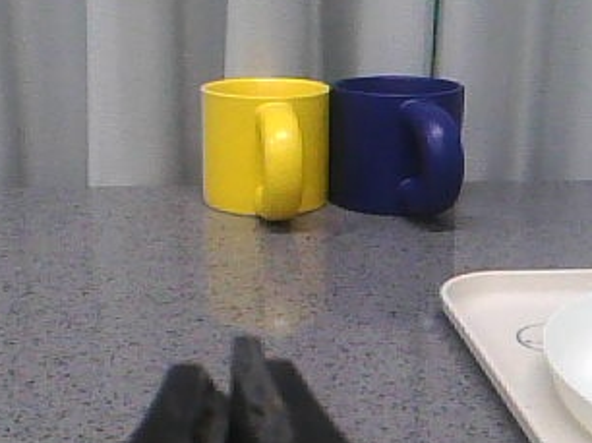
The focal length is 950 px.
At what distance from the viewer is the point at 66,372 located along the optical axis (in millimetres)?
397

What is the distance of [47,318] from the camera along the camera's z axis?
0.455 meters

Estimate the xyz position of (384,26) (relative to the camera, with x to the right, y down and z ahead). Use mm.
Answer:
(63, -141, 690)

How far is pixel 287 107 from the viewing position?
60.6 cm

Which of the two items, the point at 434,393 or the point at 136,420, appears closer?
the point at 136,420

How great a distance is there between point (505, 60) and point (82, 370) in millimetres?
431

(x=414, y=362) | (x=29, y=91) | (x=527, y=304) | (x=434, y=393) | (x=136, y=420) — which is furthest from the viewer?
(x=29, y=91)

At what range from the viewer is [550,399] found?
381mm

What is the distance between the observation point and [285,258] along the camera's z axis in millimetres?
547

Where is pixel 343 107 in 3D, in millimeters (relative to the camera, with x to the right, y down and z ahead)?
(31, -76, 636)

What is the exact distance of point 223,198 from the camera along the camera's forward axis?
25.18 inches

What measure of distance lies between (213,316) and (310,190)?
0.197 metres

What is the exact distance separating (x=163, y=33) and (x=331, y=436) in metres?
0.623

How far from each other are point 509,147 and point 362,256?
0.735ft

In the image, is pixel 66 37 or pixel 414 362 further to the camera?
pixel 66 37

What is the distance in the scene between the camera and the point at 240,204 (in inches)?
24.82

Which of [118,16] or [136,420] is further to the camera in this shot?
[118,16]

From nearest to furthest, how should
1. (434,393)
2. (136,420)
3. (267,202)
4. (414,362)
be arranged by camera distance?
1. (136,420)
2. (434,393)
3. (414,362)
4. (267,202)

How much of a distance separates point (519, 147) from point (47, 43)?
0.365 metres

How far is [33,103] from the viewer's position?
0.722 metres

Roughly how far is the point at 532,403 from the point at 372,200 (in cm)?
27.7

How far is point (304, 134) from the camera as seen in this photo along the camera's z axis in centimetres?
61.8

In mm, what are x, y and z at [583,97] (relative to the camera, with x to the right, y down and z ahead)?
(210, -91, 718)
